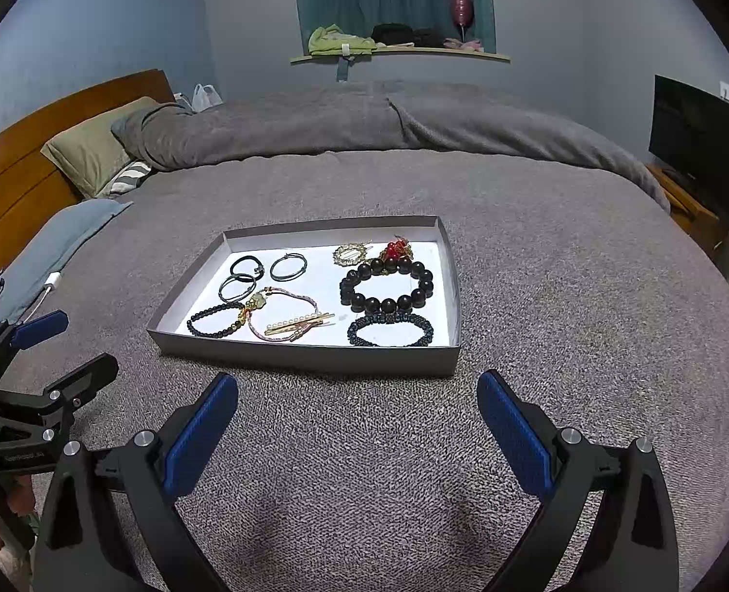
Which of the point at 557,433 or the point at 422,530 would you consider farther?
the point at 422,530

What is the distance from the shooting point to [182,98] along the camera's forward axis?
1370mm

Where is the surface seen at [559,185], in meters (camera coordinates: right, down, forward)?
(0.396, -0.222, 0.479)

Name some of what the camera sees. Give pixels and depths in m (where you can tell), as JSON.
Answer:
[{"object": "gold charm", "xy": [257, 301], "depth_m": 0.301}, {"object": "small black bead bracelet", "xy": [215, 321]}, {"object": "wooden headboard", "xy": [29, 150]}, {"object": "dark teal bead bracelet", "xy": [390, 330]}, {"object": "shallow grey tray", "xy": [310, 356], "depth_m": 0.217}, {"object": "large black bead bracelet", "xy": [387, 286]}]

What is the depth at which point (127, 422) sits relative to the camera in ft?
0.634

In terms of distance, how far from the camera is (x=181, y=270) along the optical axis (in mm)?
376

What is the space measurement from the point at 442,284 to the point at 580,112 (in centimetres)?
255.0

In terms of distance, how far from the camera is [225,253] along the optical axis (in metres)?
0.387

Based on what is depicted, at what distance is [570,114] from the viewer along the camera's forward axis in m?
1.615

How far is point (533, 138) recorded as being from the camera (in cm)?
57.9

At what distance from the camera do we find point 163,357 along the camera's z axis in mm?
260

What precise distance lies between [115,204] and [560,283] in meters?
1.079

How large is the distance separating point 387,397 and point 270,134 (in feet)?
2.611

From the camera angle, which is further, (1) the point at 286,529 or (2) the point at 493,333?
(2) the point at 493,333

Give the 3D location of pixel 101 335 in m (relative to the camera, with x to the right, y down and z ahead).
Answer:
(-0.359, 0.055, 0.287)

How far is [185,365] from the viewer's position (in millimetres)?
246

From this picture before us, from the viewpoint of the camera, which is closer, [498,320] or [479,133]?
[498,320]

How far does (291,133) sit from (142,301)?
0.605 metres
